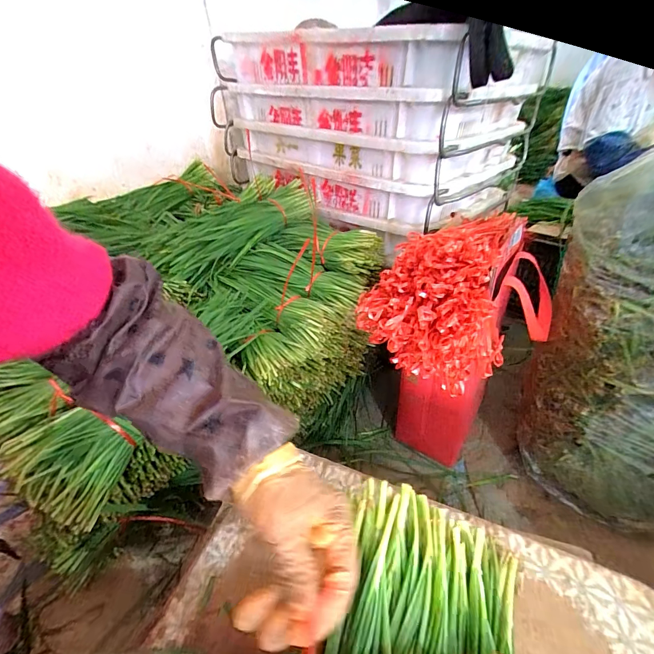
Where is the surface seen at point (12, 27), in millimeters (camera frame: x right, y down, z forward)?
(-846, -806, 913)

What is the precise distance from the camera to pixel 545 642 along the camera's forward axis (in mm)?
290

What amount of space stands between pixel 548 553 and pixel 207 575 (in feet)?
1.12

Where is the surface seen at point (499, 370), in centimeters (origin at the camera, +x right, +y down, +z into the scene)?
(51.1, 12.9, 100.1)

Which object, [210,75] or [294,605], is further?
[210,75]

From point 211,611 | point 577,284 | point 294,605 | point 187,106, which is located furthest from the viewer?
point 187,106

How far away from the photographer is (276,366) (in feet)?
1.80

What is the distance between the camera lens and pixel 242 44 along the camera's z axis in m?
0.72

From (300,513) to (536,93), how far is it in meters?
0.95

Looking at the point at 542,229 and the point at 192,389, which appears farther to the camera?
the point at 542,229

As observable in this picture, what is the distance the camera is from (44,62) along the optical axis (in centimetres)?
90.3

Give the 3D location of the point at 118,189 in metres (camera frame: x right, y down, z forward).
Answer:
(-0.553, -0.365, 0.900)

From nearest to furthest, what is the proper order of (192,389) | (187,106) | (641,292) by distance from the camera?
(192,389), (641,292), (187,106)

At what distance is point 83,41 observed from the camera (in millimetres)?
898

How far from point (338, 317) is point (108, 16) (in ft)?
3.38

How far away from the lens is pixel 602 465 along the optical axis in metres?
0.55

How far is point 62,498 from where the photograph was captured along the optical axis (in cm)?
39.6

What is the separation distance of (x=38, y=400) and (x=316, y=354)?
0.40 m

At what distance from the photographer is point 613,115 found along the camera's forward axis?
1.05 m

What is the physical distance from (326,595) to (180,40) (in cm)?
116.2

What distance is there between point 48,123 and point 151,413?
1.06 metres

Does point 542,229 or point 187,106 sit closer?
point 187,106

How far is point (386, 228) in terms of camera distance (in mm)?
714
